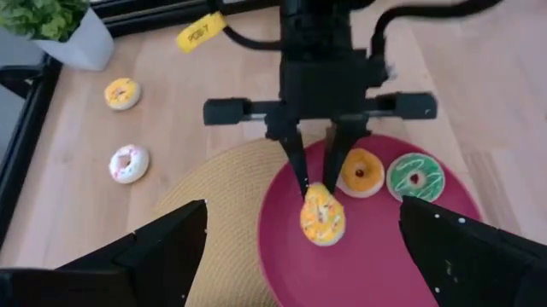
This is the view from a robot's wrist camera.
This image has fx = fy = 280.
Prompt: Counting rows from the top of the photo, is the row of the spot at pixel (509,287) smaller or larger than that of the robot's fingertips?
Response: larger

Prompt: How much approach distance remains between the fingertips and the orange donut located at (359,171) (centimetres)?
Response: 15.5

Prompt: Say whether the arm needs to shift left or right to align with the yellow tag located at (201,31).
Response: left

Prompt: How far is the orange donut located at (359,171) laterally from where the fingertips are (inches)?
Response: 2.8 right

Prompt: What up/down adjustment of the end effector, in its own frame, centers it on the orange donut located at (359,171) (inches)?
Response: 2.1 down

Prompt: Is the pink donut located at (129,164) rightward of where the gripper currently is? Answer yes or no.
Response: no

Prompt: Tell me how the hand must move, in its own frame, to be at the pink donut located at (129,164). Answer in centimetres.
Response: 18.7 left, then 6.7 down, then 21.1 forward

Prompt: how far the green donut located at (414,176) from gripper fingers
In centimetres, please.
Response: 19.5

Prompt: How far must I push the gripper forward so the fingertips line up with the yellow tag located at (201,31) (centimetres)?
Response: 13.0

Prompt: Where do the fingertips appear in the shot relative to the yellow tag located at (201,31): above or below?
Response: below

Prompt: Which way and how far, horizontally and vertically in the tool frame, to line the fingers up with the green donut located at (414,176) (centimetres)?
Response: 12.1 right, then 5.2 down

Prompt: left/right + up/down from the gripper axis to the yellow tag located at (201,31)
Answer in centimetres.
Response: 6.7 left, then 7.3 up

